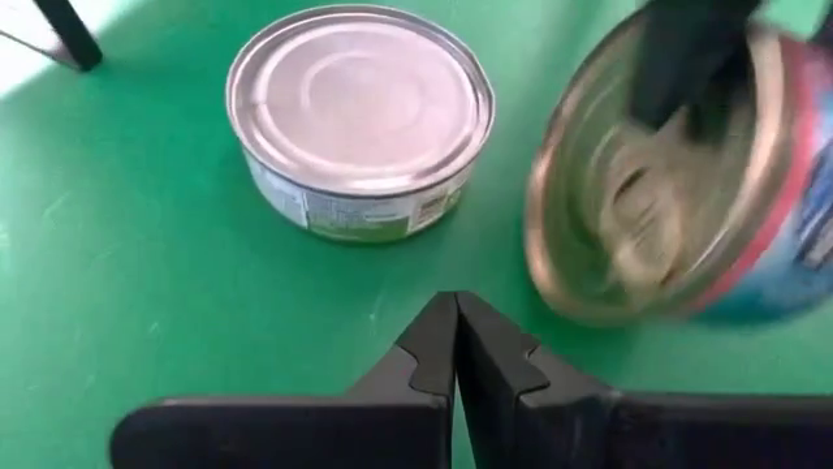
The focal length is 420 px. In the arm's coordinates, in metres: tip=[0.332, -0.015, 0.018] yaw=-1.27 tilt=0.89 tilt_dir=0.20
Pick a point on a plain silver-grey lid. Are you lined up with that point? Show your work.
Plain silver-grey lid: pixel (358, 117)
Going straight down, the gripper lands at: (443, 340)
Error right in the image ~ -0.030 m
Error up in the image ~ 0.059 m
Image right, in the arm's axes = (cos(yaw), sin(yaw)) = (cos(-1.27), sin(-1.27)) = (0.296, -0.955)
Image up, in the arm's axes = (-sin(yaw), cos(yaw)) = (0.955, 0.296)
Move = error right * image right + error up * image up = -0.030 * (0.296, -0.955) + 0.059 * (0.955, 0.296) = (0.047, 0.046) m
Goal = tip + move = (0.332, -0.015) + (0.047, 0.046) = (0.379, 0.031) m
Distance to move = sqrt(0.047**2 + 0.046**2) = 0.066 m
Lined up (within 0.02 m)? 0.066 >= 0.02, so no
